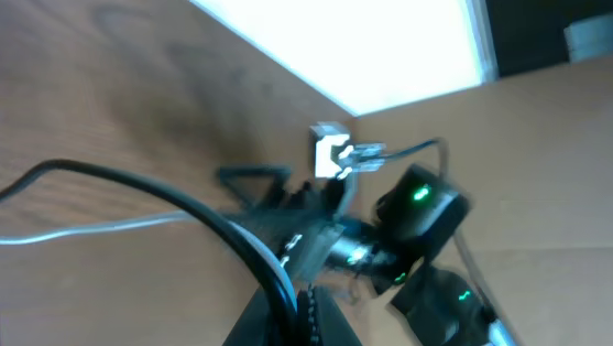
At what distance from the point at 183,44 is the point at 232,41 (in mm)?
125

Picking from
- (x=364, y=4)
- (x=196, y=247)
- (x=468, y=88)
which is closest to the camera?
(x=196, y=247)

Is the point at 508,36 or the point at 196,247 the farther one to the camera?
the point at 508,36

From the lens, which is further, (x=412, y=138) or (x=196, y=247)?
(x=412, y=138)

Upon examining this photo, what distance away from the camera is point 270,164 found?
0.688m

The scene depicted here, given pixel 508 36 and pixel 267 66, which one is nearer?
pixel 267 66

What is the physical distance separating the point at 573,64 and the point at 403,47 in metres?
0.409

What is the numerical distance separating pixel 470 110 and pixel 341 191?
0.750m

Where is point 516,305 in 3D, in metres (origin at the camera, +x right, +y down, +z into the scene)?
(0.477, 0.302, 0.819)

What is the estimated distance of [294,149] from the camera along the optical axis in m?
0.768

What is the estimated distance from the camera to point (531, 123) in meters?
0.851

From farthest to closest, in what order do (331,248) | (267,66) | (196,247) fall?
1. (267,66)
2. (196,247)
3. (331,248)

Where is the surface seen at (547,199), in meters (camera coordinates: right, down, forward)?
(0.539, 0.060, 0.813)

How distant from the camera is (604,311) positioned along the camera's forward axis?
736 millimetres

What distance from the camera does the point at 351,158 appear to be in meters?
0.308

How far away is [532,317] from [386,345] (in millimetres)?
355

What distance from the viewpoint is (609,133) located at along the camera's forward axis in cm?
76.9

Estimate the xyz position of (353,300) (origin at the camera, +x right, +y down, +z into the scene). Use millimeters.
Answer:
(121, 327, 918)

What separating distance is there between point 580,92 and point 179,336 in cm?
93.1

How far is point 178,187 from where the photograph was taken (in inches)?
19.09

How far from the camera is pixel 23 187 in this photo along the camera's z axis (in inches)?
12.75

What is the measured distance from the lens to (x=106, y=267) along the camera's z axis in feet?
1.252

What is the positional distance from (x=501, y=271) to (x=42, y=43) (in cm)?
94.8
